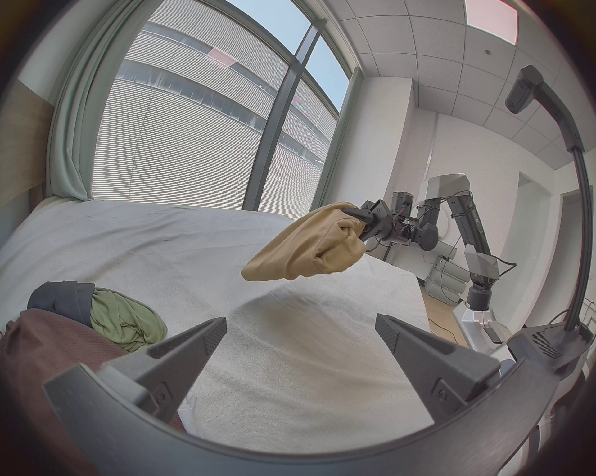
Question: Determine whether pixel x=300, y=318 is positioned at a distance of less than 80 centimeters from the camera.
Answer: Yes.

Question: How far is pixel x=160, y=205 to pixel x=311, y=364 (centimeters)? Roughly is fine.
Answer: About 110 centimeters.

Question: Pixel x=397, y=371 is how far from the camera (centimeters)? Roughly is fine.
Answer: About 24 centimeters.

